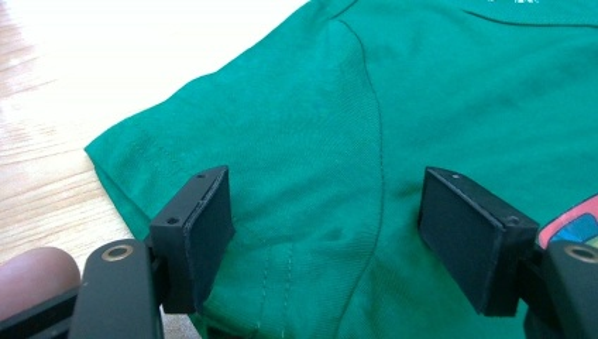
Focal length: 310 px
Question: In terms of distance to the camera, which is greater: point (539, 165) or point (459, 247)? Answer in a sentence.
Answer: Point (539, 165) is further away.

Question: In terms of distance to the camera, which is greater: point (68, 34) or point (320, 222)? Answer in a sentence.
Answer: Point (68, 34) is further away.

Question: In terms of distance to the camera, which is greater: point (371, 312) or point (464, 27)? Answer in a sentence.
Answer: Point (464, 27) is further away.

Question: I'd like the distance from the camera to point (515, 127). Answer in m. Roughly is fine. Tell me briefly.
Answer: 0.11 meters.

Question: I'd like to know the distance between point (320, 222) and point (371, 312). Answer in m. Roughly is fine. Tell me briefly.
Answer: About 0.03 meters.

